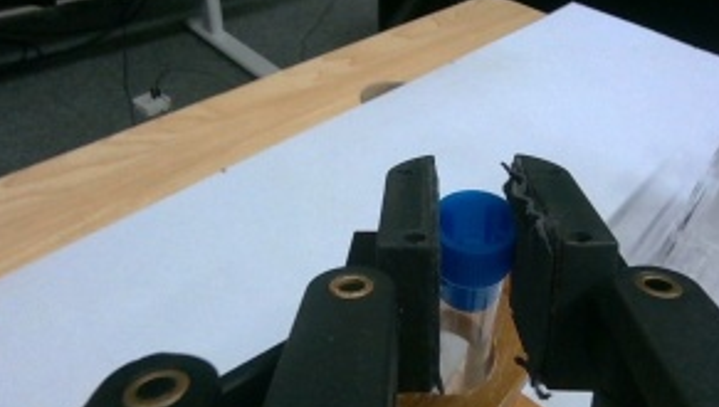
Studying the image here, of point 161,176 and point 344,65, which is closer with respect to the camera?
point 161,176

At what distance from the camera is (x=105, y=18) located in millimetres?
1803

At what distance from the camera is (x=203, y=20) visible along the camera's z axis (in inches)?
65.34

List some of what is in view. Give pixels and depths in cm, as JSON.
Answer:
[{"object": "blue-capped tube", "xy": [473, 260], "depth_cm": 8.5}]

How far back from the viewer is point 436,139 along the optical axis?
1.078ft

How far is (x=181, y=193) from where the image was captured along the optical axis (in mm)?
287

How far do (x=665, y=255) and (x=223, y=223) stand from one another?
8.40 inches

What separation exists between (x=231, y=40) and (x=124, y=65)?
30.2cm

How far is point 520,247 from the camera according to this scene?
0.279ft

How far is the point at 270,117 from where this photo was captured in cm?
37.6

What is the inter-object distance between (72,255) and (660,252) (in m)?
0.276

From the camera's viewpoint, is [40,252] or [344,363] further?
[40,252]

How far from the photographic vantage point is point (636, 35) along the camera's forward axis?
1.503 feet

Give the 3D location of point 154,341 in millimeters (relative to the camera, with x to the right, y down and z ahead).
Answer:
(-80, 54, 223)

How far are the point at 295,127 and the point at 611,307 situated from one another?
319 mm

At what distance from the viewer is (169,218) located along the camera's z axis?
274 millimetres

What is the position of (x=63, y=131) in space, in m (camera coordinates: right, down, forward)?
(-0.701, -0.173, 1.353)

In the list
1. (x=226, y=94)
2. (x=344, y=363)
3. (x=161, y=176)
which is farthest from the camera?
(x=226, y=94)
